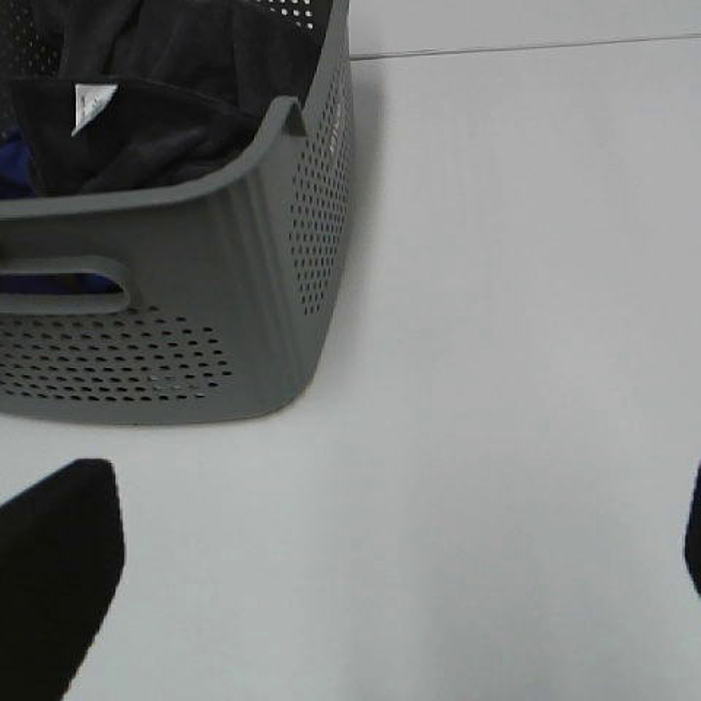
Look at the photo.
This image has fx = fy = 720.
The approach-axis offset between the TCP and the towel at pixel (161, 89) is 0.374 m.
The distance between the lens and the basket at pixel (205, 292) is 0.347 m.
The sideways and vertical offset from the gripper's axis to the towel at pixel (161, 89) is 0.147 m to the left and 0.046 m up.
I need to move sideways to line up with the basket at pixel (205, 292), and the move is 0.093 m to the left.
